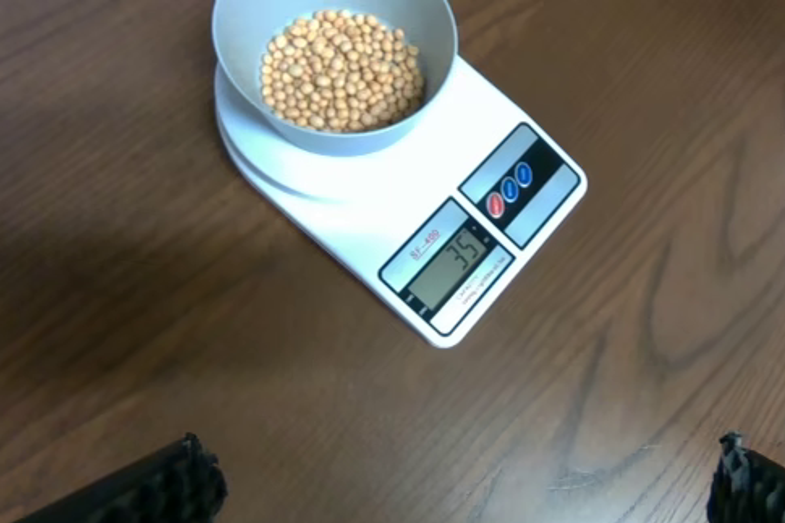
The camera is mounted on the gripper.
Determine whether the display is within 400 mm of the end-effector fingertips.
a. No
b. Yes
b
How far ahead of the fingertips, along the approach axis, is the scale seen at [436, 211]?
a. 233 mm
b. 480 mm
c. 990 mm
a
Does the direction the gripper faces take it within 20 mm of the scale?
a. Yes
b. No
b
